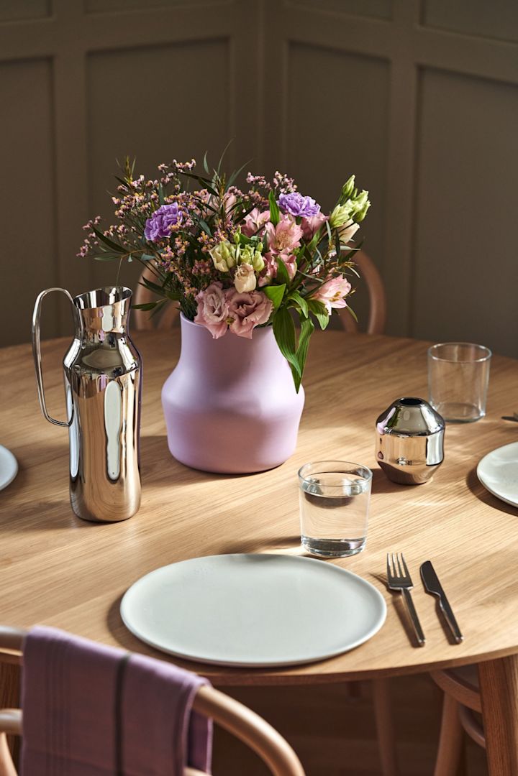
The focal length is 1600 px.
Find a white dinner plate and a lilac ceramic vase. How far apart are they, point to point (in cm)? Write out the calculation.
White dinner plate: at (253, 610), depth ≈ 160.0 cm
Lilac ceramic vase: at (232, 403), depth ≈ 186.5 cm
Difference in the image plane ≈ 20.6 cm
Depth difference = 186.5 - 160.0 = 26.5 cm
Distance = √(difference in the image plane² + depth difference²) = √(20.6² + 26.5²) = 33.6 cm
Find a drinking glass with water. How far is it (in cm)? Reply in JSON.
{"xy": [334, 507], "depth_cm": 170.8}
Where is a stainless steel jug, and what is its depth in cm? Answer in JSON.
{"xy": [100, 405], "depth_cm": 173.2}
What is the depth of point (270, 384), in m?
1.879
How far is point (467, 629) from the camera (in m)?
1.578
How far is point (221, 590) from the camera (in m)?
1.634
